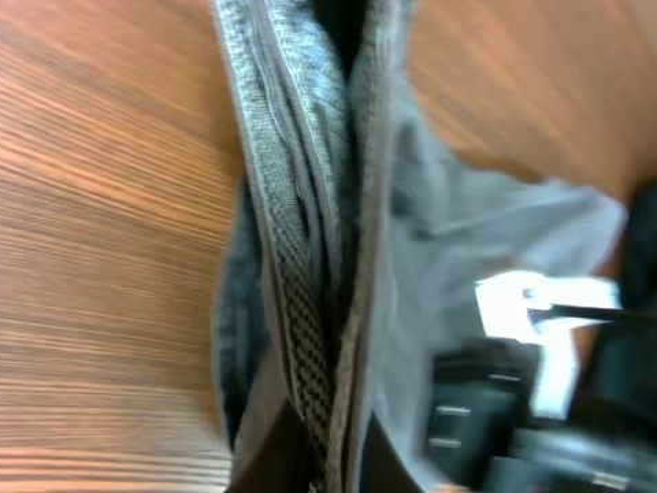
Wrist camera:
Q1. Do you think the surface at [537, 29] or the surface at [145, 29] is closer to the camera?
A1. It looks like the surface at [145, 29] is nearer.

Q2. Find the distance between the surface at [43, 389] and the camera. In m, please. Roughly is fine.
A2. Estimated at 0.21 m.

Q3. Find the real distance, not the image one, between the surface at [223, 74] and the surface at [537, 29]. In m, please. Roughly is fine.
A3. Roughly 0.30 m.

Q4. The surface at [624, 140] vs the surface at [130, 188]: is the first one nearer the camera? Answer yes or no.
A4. No.

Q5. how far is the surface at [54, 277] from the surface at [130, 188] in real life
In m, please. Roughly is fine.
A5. Somewhere around 0.05 m.

